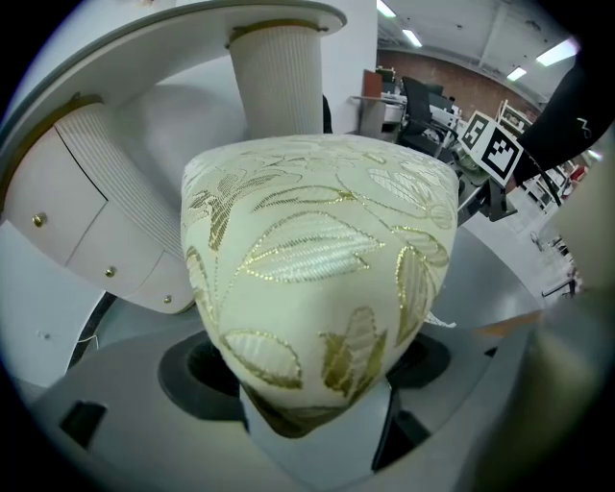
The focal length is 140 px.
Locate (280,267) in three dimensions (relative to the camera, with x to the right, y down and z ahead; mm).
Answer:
(-16, 12, 76)

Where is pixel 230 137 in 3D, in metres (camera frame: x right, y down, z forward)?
(-0.331, -0.444, 0.477)

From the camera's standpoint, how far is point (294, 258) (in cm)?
7.8

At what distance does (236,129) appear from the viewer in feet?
1.552

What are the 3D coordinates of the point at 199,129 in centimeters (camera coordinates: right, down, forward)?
(-41.7, -43.6, 37.9)

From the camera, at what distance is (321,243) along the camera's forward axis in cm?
8.2

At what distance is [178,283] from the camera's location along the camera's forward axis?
239mm

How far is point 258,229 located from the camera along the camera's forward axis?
0.285ft

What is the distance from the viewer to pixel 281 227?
88mm

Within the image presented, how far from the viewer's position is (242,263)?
0.078 m

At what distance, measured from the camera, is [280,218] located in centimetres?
9.1

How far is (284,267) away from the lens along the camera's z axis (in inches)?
2.99
